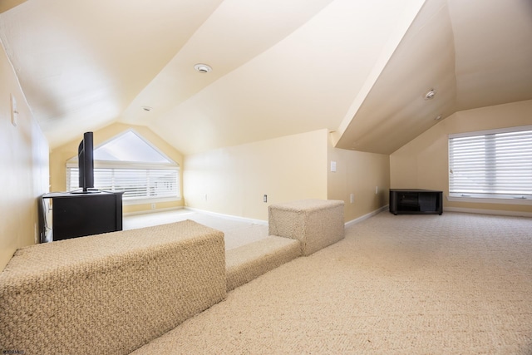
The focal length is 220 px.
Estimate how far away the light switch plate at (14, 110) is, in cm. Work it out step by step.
Opposite edges: (13, 95), (15, 126)
Physical span ≈ 15.0 cm
Span in pixels = √((15 − 13)² + (126 − 95)²) = 31 px
Distance from the camera = focal length × physical span / span in pixels = 220 × 15.0 / 31 = 106.5 cm
